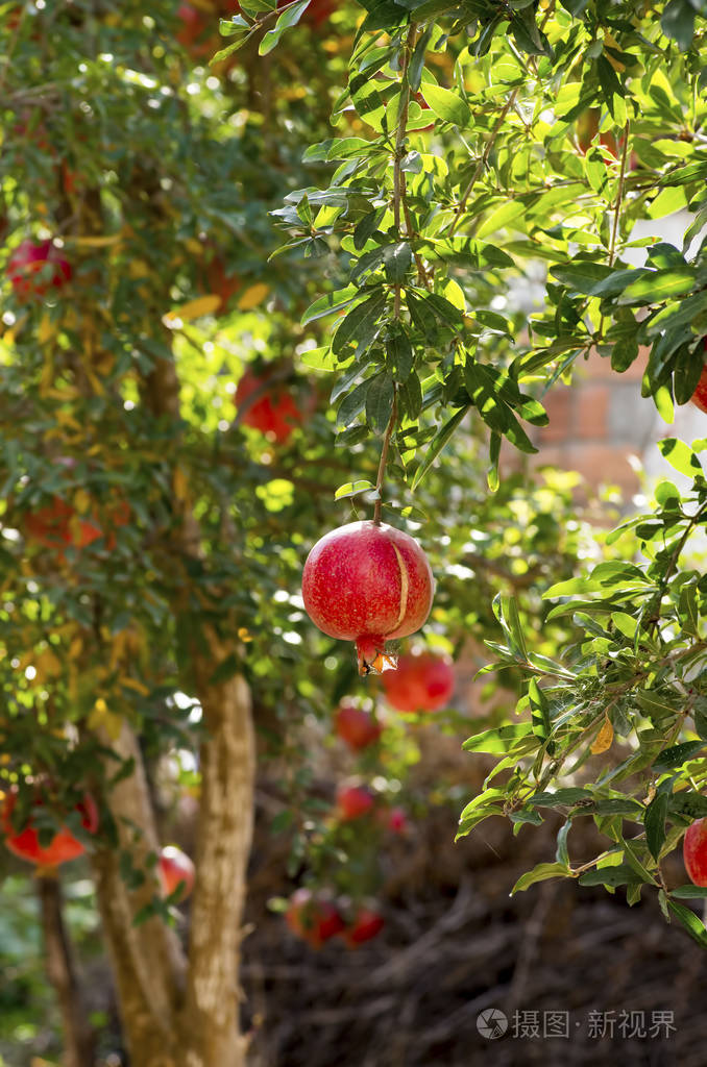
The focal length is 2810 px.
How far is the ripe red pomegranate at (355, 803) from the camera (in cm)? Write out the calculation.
Endpoints: (336, 803), (374, 803)
Physical size ≈ 6.0 cm
Size in the image = 374 − 336 = 38 px
Distance = focal length × physical size / size in the image = 2810 × 6.0 / 38 = 443.7 cm
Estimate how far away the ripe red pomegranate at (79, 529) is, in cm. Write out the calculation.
Endpoints: (24, 515), (126, 523)
Physical size ≈ 12.2 cm
Size in the image = √((126 − 24)² + (523 − 515)²) = 102 px
Distance = focal length × physical size / size in the image = 2810 × 12.2 / 102 = 336.1 cm
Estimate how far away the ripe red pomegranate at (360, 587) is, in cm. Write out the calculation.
Endpoints: (368, 520), (368, 673)
Physical size ≈ 14.7 cm
Size in the image = 673 − 520 = 153 px
Distance = focal length × physical size / size in the image = 2810 × 14.7 / 153 = 270.0 cm
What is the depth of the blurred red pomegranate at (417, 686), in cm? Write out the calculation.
Endpoints: (381, 682), (454, 682)
Physical size ≈ 10.4 cm
Size in the image = 454 − 381 = 73 px
Distance = focal length × physical size / size in the image = 2810 × 10.4 / 73 = 400.3 cm
